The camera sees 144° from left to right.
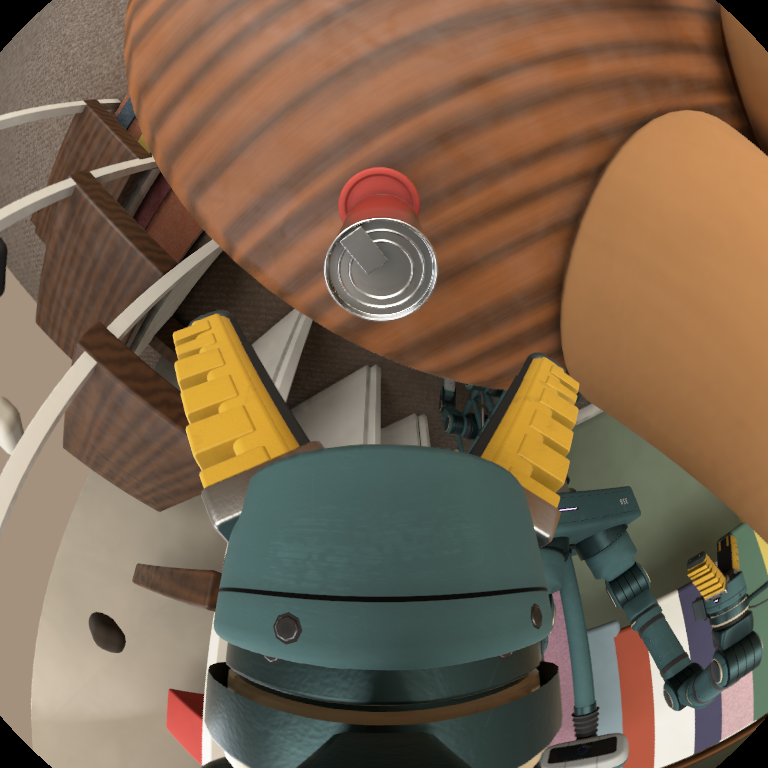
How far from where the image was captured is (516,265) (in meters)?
0.320

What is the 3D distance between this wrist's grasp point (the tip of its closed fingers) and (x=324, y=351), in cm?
128.4

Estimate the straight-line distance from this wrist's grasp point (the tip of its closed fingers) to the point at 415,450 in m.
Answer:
0.074

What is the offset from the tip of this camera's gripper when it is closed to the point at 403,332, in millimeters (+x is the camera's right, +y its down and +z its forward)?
(25, -57, 271)

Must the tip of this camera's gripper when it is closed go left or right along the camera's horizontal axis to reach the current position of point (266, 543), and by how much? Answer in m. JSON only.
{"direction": "left", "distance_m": 0.017}

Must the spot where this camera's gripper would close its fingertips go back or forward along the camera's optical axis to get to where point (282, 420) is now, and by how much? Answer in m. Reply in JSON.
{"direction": "back", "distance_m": 0.047}

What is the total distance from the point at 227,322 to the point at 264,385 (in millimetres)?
35

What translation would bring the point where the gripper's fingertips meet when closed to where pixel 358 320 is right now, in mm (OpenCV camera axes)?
(-31, -70, 258)

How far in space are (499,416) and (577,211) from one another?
0.335 meters

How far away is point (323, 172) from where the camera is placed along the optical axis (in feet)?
0.827

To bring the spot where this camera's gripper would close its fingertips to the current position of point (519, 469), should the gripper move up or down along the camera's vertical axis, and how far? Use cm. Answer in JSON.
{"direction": "down", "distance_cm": 3.0}

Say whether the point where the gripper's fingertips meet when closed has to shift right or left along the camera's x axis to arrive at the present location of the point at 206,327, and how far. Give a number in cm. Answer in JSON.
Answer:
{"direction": "left", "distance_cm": 5.8}

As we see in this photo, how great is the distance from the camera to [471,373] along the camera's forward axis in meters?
0.436

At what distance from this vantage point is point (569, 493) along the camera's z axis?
1.938 ft

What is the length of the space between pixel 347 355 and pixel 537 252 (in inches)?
44.53

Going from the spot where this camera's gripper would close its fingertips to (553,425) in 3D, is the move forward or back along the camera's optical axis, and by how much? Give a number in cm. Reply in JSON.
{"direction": "back", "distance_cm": 3.7}

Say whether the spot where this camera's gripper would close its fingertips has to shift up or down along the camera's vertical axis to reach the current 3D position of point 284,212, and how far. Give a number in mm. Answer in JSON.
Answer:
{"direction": "up", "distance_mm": 174}

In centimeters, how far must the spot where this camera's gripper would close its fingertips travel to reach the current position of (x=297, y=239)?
25.5

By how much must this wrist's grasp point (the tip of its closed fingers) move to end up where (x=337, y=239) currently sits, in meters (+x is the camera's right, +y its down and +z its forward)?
(-0.023, -0.064, 0.024)

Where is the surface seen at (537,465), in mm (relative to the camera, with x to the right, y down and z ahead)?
(39, 21, 69)
